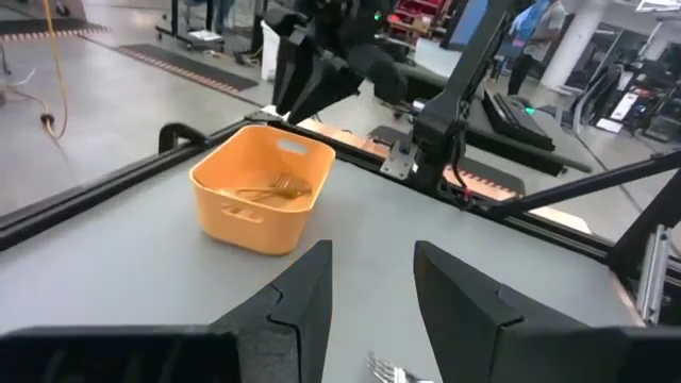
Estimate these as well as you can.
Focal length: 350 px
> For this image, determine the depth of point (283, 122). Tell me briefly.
28.8 in, roughly.
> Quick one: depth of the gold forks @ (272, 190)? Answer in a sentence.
I'd estimate 20.4 in.
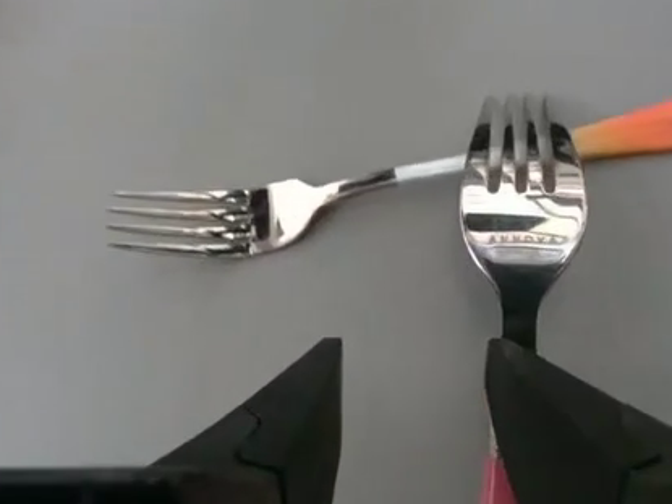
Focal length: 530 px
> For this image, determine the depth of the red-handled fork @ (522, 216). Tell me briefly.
4.4 in, roughly.
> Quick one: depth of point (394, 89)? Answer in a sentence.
I'd estimate 6.1 in.
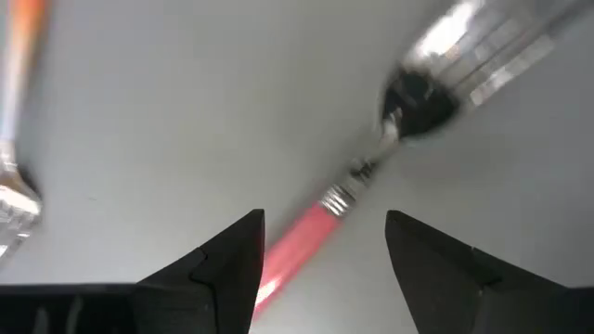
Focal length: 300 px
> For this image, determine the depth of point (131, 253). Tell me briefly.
5.7 in, roughly.
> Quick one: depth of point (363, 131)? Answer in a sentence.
I'd estimate 4.0 in.
